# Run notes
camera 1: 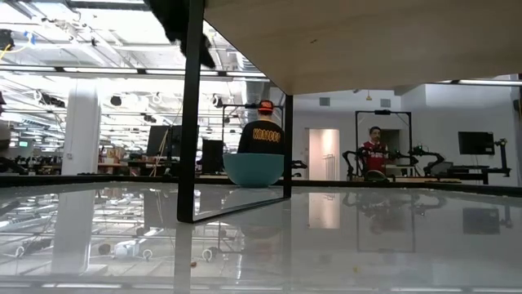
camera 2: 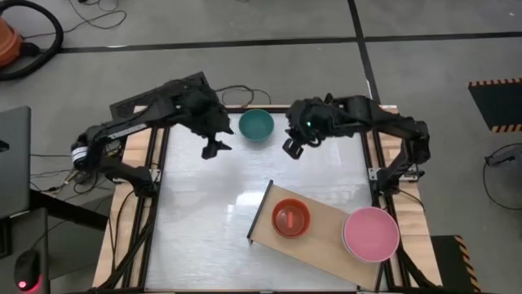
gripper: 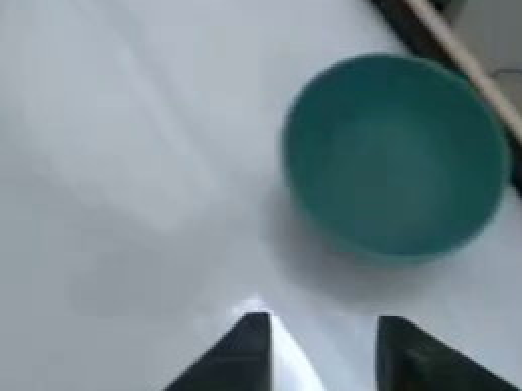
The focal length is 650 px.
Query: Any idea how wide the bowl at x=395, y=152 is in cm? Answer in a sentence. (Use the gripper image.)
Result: Side to side, the width of the bowl at x=395, y=152 is about 15.8 cm.
